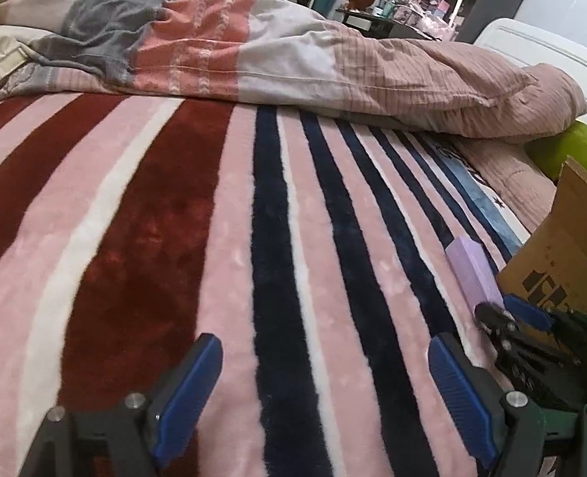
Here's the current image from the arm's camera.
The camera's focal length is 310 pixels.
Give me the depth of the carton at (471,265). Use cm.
~26.1 cm
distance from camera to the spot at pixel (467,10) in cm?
~110.3 cm
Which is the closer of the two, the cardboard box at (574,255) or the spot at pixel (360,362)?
the spot at pixel (360,362)
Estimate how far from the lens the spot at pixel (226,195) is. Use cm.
~25.3 cm
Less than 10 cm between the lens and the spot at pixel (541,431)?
yes
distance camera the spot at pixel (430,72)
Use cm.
~47.0 cm
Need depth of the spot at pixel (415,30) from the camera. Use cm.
~116.3 cm
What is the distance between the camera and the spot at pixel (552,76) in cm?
~46.1 cm
